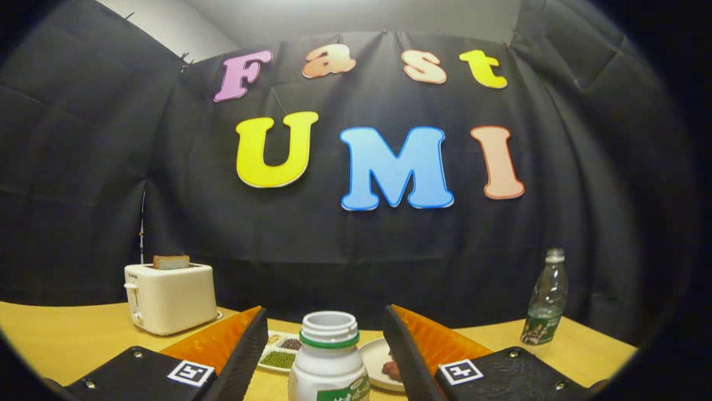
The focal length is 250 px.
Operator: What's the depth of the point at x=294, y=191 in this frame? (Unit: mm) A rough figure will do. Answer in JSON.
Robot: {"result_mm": 669}
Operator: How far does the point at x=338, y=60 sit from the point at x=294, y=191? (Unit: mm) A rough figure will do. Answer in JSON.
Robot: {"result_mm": 542}
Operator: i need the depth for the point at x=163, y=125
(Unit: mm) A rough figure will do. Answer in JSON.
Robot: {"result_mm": 744}
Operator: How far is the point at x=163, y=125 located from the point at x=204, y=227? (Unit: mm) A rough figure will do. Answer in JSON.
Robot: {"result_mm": 536}
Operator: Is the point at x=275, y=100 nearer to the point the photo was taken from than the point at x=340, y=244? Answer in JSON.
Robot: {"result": false}
